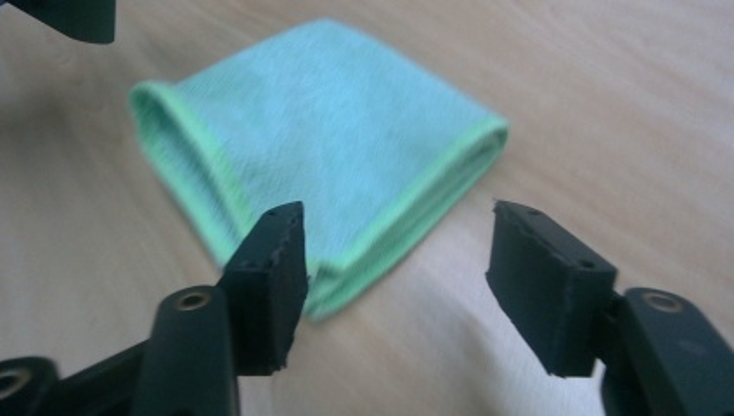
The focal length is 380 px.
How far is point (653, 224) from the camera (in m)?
0.14
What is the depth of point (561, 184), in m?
0.16
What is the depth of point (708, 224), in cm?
14.1
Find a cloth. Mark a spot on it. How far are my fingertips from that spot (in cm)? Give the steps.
Where the fingertips would meet: pixel (396, 229), depth ≈ 11.2 cm
Cloth: pixel (331, 141), depth ≈ 16.9 cm
Forward = object depth − fingertip depth = 16.9 − 11.2 = 5.7 cm
Right of the fingertips ≈ -2.4 cm
Down from the fingertips ≈ -3.6 cm
Total distance = √(forward² + right² + down²) = √(5.7² + (-2.4)² + (-3.6)²) = 7.2 cm
